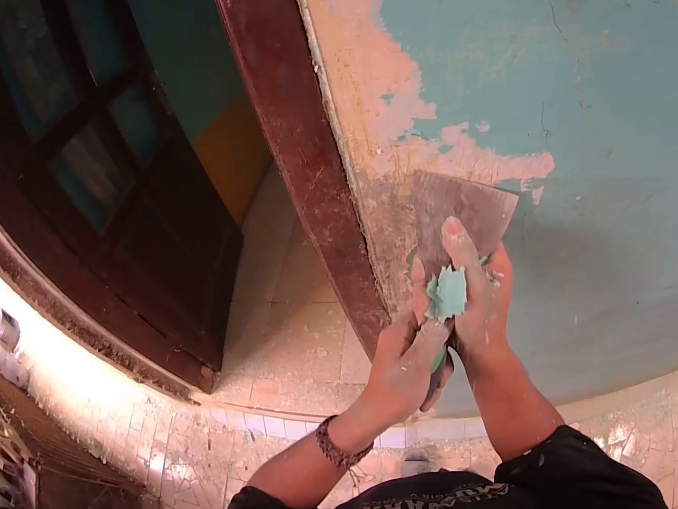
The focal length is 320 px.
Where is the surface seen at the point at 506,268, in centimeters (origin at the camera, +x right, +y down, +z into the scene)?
(14.2, 1.4, 24.7)

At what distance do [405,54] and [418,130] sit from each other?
2.40 inches

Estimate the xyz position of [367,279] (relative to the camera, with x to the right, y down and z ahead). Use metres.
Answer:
(0.033, 0.029, 0.382)

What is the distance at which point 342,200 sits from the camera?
0.289 meters

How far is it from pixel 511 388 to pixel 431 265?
0.477ft

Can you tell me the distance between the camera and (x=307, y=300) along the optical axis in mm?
1506

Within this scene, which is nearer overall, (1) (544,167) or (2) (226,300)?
(1) (544,167)

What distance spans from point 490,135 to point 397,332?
18.0 centimetres

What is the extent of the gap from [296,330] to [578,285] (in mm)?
1243

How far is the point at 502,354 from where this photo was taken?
0.799 ft

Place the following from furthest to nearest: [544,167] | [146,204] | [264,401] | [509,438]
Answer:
[264,401]
[146,204]
[509,438]
[544,167]

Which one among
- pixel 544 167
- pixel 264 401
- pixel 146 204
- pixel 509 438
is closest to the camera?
pixel 544 167

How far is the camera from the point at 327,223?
1.033 ft

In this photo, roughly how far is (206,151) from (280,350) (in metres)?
1.532

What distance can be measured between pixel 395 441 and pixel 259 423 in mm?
628

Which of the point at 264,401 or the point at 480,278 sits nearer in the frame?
the point at 480,278

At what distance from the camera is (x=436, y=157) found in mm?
237

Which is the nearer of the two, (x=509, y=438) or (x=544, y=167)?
(x=544, y=167)

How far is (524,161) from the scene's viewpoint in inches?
8.93

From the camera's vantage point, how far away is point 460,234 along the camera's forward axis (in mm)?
247

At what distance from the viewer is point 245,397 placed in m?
1.259

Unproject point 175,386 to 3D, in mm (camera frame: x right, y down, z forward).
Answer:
(-772, 619, 1263)

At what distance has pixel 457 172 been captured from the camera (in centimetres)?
24.7
